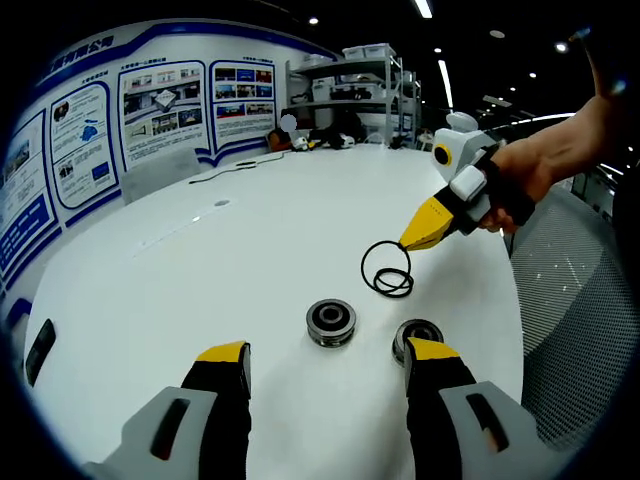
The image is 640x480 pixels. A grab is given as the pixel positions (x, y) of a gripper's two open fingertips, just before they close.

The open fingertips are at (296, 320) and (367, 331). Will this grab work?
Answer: Yes

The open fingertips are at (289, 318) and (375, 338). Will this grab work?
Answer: Yes

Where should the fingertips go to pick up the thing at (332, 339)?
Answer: [[294, 325], [367, 325]]

